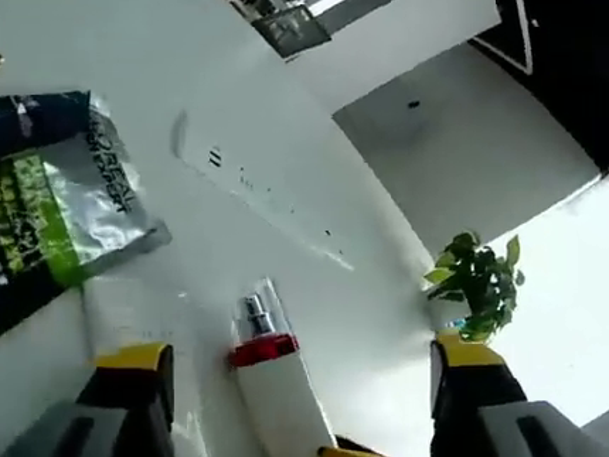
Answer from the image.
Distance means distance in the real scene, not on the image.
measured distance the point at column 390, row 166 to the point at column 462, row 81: 145.5 cm
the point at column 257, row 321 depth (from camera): 16.8 cm
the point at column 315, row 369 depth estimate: 24.1 cm
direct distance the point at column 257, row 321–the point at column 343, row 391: 15.4 cm
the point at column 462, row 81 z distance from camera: 287.4 cm
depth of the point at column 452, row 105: 283.2 cm
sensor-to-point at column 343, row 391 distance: 26.0 cm
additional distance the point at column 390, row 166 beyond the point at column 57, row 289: 291.7 cm
